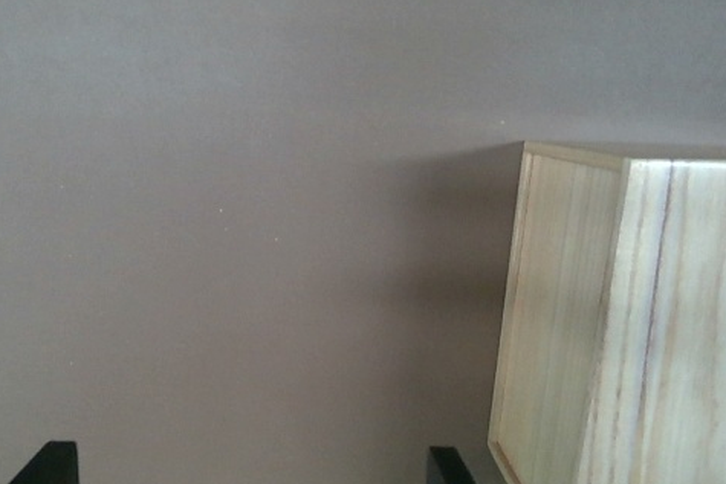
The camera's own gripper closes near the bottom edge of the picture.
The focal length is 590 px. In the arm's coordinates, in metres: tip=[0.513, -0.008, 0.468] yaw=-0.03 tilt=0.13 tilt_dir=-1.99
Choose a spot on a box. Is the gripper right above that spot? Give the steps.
Box: at (630, 390)
Going straight down, the gripper lands at: (302, 225)
Gap right in the image ≈ 0.247 m
Gap up in the image ≈ -0.095 m
Image right, in the arm's axes = (cos(yaw), sin(yaw)) = (cos(-0.03), sin(-0.03)) = (1.000, -0.030)
Image up, in the arm's axes = (-sin(yaw), cos(yaw)) = (0.030, 1.000)
Move = gap right × image right + gap up × image up = 0.247 × (1.000, -0.030) + (-0.095) × (0.030, 1.000) = (0.244, -0.102) m
New position = tip + move = (0.513, -0.008) + (0.244, -0.102) = (0.757, -0.110) m
Distance to move = √(0.244² + (-0.102)²) = 0.264 m
Lined up (within 0.02 m)? 0.264 ≥ 0.02, so no
